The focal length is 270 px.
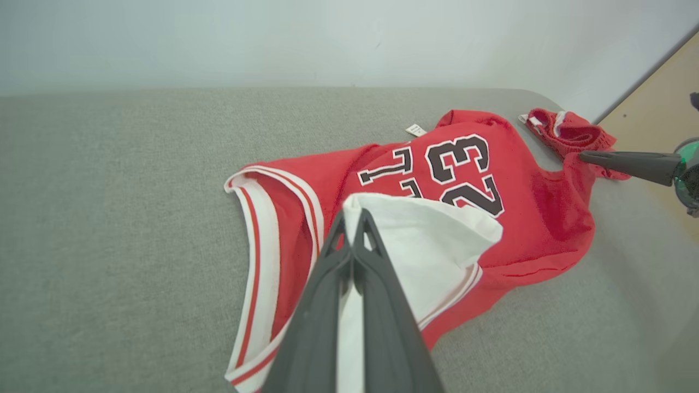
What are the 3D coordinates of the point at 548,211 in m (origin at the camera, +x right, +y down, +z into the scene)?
(0.223, 0.025, 0.292)

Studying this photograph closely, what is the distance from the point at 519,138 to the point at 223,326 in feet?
1.15

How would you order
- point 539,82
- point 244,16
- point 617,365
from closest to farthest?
point 617,365, point 244,16, point 539,82

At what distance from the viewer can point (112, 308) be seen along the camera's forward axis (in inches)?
6.11

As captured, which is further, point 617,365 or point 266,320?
point 617,365

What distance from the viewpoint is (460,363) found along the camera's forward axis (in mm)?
192

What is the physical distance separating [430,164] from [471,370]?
0.554 ft

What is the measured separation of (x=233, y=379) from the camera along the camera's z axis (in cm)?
15.0

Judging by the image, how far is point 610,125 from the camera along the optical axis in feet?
3.70

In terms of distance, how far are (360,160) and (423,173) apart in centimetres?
6.0

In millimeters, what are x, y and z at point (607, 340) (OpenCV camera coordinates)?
(246, 144, 237)

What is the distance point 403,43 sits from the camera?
0.53 m

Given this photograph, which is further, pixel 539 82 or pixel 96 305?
pixel 539 82

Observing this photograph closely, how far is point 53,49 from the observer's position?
0.33 meters

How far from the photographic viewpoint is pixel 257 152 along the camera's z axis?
0.832 feet

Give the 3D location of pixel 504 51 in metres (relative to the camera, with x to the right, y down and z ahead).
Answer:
(0.388, -0.341, 0.650)

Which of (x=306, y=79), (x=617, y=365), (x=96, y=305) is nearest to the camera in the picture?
(x=96, y=305)

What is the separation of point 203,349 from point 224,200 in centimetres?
10.6

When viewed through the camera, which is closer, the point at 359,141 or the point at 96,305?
the point at 96,305

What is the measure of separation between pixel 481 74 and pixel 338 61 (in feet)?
1.34

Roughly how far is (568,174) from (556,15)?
59.2cm

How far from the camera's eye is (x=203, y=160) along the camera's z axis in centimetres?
23.5

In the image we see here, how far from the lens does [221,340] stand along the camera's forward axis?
0.526ft
